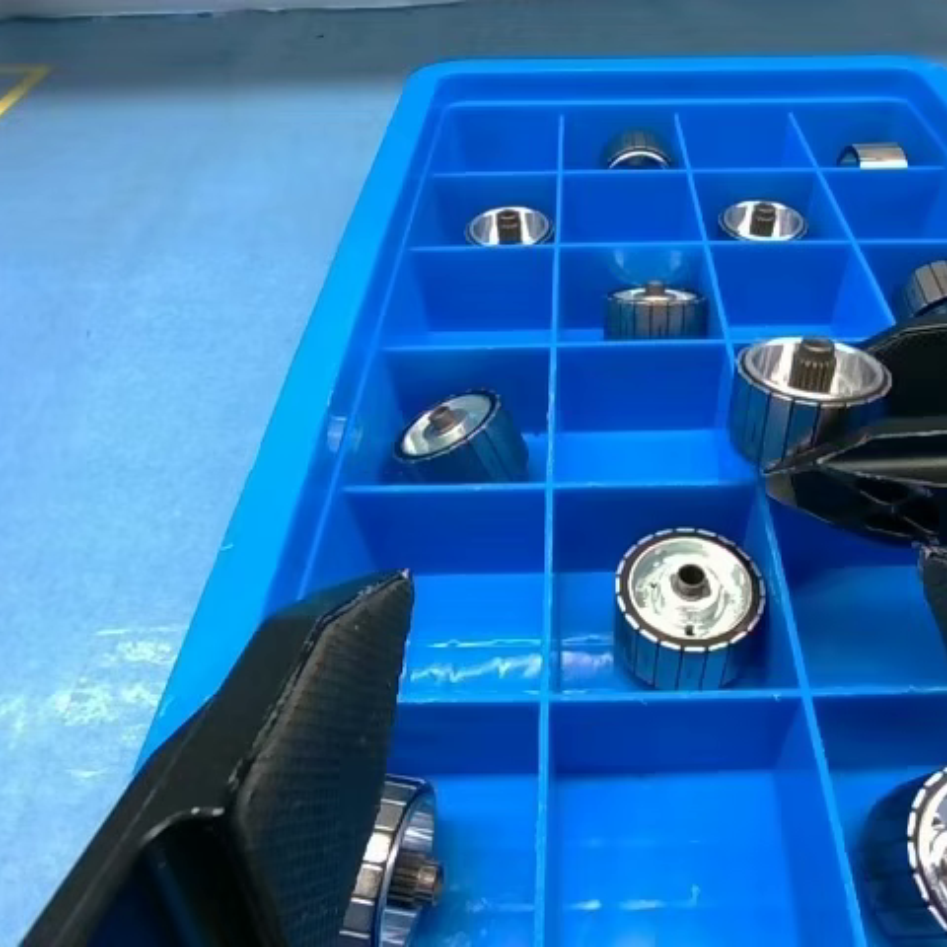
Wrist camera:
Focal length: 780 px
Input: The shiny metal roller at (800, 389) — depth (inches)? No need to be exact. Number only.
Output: 7
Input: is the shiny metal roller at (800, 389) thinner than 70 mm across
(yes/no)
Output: Yes
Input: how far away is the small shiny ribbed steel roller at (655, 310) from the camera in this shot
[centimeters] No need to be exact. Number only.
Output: 25
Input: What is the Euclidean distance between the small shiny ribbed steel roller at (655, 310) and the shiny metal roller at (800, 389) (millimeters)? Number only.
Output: 84
